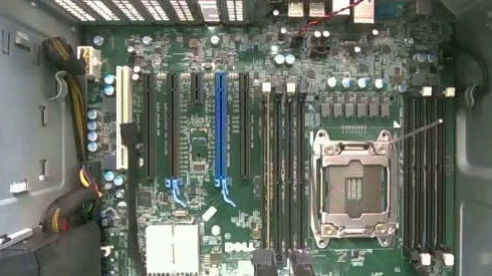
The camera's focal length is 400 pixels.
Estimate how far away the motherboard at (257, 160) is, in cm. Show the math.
Physical size ≈ 30.7 cm
Endpoints: (103, 171), (453, 148)
Size in the image = √((453 − 103)² + (171 − 148)²) = 351 px
Distance = focal length × physical size / size in the image = 400 × 30.7 / 351 = 35.0 cm
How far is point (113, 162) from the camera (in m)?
0.335
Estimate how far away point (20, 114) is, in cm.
25.3
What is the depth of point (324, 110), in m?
0.340
